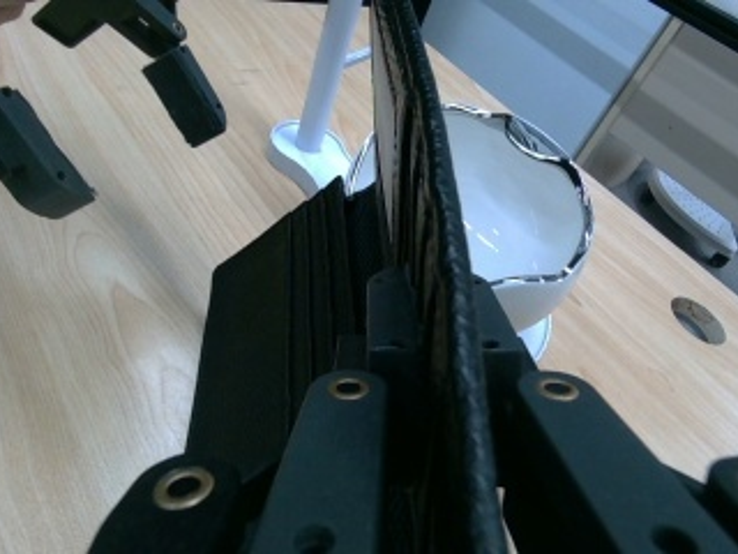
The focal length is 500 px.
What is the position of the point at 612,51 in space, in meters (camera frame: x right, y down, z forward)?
(0.631, -0.583, 1.274)

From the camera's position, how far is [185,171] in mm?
340

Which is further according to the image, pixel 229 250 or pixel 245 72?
pixel 245 72

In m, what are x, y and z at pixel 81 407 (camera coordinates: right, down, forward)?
(-0.124, 0.056, 0.219)

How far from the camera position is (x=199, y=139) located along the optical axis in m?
0.244

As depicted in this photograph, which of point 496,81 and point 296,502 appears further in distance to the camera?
point 496,81

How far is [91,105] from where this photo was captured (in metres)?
0.358

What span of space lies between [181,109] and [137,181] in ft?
0.332

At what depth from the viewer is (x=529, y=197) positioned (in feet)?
0.840

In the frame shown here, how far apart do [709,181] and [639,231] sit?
0.984 m

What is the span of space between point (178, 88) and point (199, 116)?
15 millimetres

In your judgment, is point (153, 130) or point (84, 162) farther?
point (153, 130)

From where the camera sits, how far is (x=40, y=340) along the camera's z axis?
233 millimetres

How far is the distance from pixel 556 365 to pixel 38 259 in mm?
305

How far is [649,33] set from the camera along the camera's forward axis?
47.36 inches

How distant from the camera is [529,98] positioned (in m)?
1.473

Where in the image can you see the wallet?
[418, 218]

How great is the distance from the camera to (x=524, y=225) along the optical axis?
24.9 cm
